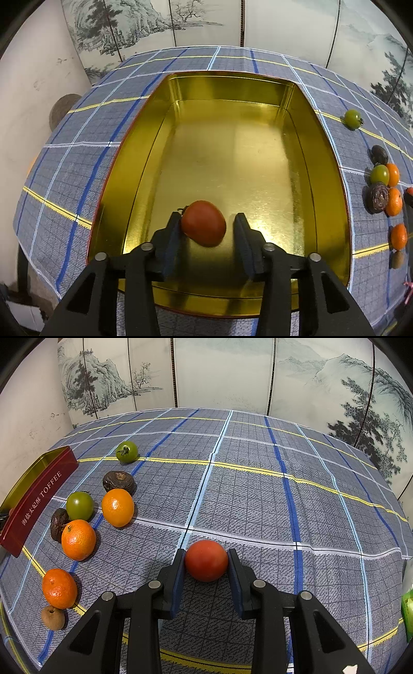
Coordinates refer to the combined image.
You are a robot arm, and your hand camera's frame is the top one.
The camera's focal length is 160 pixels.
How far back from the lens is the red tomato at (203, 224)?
10.5 cm.
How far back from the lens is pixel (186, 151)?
17.0 cm.
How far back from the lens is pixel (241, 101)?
21.0 cm.
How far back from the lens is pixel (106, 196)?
9.9 cm.
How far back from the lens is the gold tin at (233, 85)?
19.0 cm.
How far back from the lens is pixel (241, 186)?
14.7 cm.
